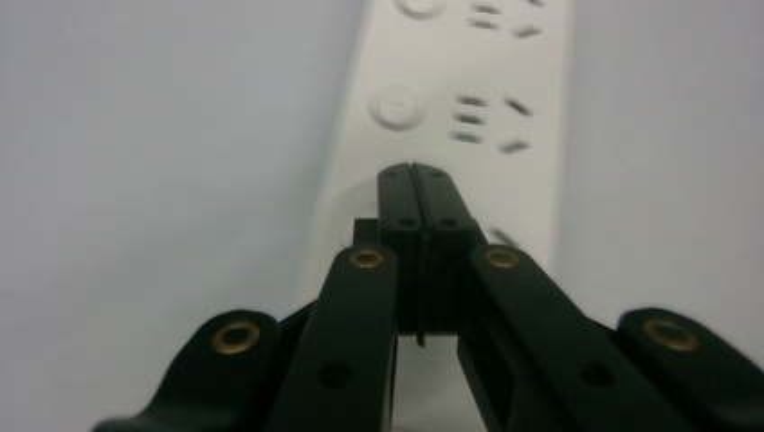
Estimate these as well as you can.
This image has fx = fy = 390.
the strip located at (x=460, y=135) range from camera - 0.120m
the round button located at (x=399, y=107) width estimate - 0.017m
